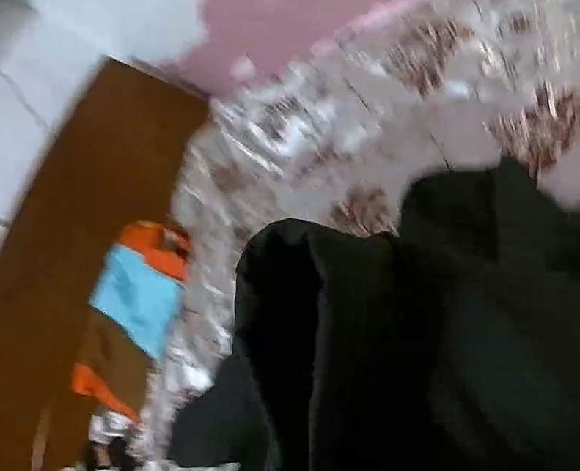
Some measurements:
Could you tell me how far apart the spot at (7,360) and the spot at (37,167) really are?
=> Roughly 0.571 metres.
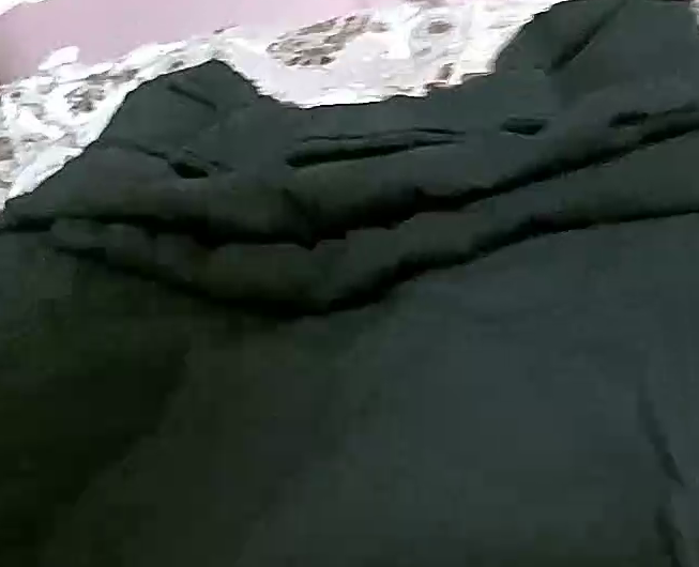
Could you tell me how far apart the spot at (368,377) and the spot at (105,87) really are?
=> Roughly 1.047 metres.
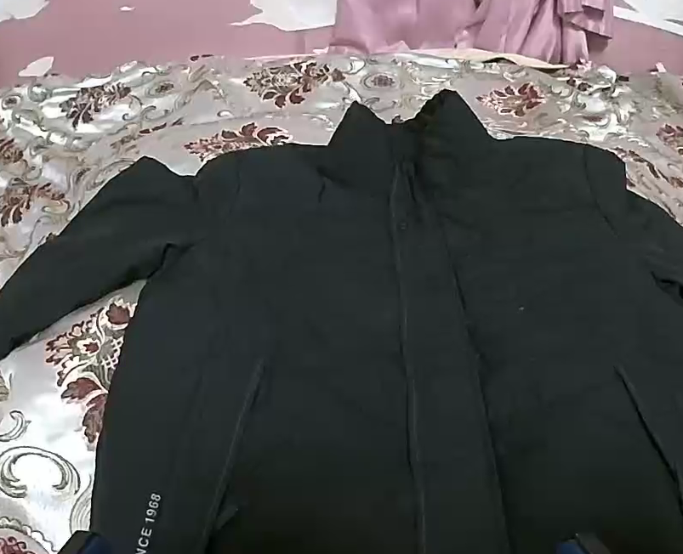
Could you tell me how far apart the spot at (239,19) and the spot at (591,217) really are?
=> Roughly 1.065 metres.
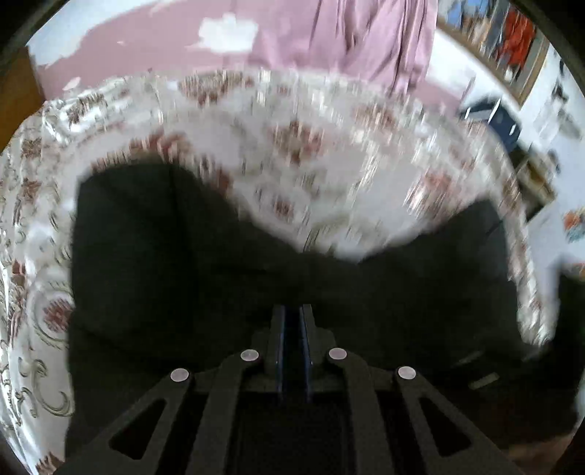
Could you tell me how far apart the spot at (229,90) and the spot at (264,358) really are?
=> Roughly 0.559 metres.
